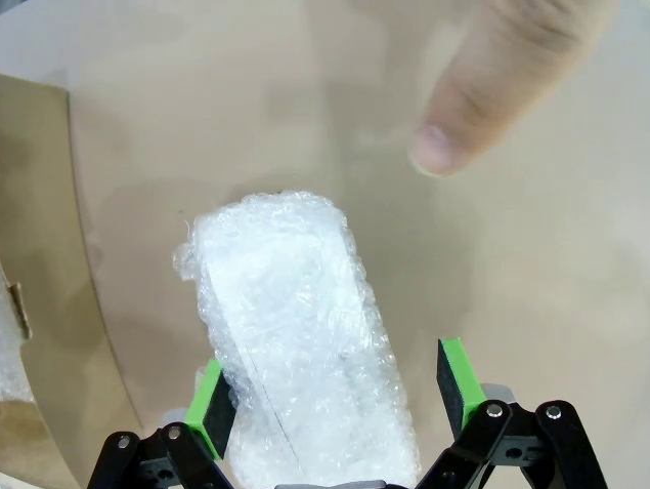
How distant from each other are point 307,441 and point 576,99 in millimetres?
236

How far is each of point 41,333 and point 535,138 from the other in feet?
0.935

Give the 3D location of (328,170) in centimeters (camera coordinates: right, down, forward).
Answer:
(0.2, -3.8, 19.0)

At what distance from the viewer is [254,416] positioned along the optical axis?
121mm

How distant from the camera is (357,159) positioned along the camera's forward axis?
189 mm

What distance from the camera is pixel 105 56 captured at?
17.6 cm

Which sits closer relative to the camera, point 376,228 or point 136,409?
point 376,228

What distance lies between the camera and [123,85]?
7.09 inches

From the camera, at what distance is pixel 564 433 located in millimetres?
75

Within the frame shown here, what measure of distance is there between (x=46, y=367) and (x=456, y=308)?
0.738ft

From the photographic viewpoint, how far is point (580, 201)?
0.192m

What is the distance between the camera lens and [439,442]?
22.4 centimetres

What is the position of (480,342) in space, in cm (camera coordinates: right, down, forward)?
(9.5, 6.0, 20.9)

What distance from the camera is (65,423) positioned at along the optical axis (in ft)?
0.468

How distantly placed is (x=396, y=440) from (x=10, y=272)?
0.184 m

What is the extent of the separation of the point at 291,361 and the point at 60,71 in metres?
0.225

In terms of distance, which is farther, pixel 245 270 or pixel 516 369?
pixel 516 369

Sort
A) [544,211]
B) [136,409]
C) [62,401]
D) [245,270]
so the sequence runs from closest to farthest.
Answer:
[245,270]
[62,401]
[544,211]
[136,409]

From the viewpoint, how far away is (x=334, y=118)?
0.185 m

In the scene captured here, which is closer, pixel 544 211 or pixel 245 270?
pixel 245 270

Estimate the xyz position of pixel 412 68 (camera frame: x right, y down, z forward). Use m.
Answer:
(0.046, -0.094, 0.180)

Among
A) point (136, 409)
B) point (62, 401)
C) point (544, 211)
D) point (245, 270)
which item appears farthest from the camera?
point (136, 409)

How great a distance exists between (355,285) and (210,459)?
0.070 metres
